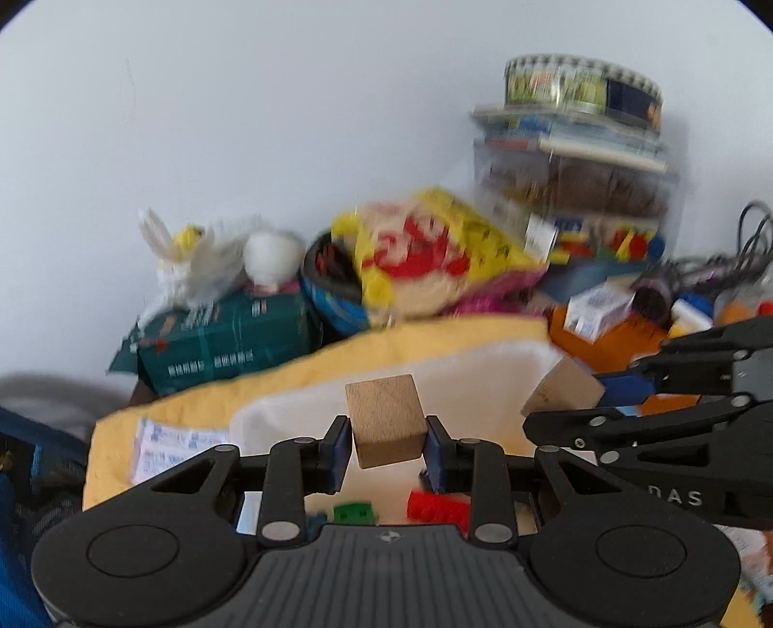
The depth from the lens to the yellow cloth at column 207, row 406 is thirty-eight centimetres.
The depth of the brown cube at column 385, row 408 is thirteen centimetres.
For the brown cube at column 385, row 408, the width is three centimetres.
